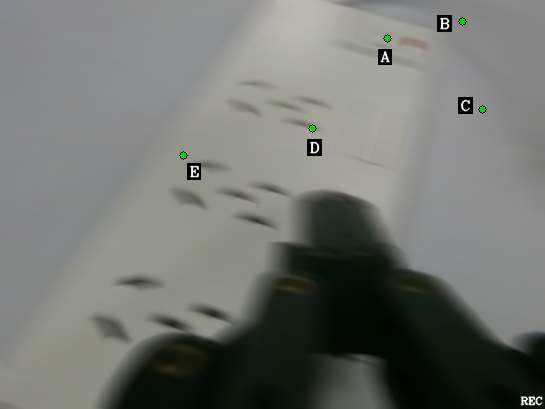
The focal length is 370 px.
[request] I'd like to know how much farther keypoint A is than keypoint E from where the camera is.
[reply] Approximately 3.3 cm.
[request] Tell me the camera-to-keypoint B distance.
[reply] 21.8 cm or so.
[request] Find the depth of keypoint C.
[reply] Its depth is about 18.0 cm.
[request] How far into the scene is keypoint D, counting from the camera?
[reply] Keypoint D sits about 13.8 cm away.
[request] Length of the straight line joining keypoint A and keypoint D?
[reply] Roughly 6.5 cm.
